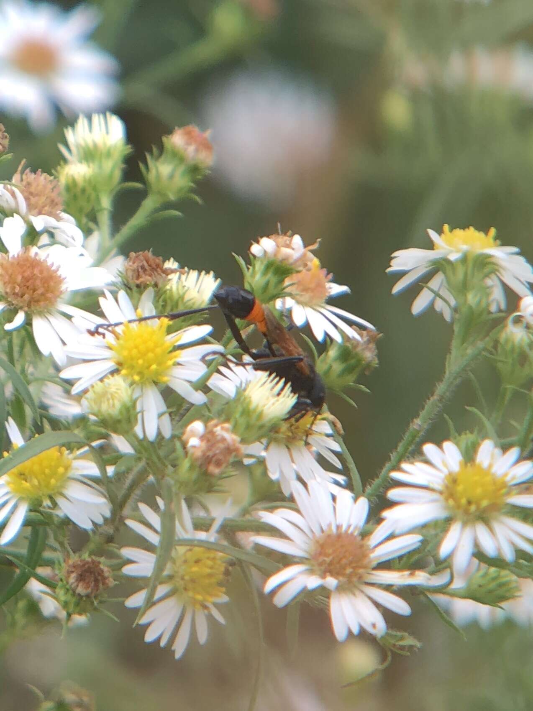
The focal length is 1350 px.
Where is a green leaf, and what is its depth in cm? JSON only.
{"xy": [161, 547], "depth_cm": 9.9}
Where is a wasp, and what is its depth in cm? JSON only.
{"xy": [266, 356], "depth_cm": 12.9}
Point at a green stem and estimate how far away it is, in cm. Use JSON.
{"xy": [431, 411], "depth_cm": 11.9}
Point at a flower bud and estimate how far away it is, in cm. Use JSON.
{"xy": [488, 586], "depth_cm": 12.1}
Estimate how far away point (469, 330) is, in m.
0.124
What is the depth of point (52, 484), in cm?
11.2
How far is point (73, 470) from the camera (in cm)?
11.4
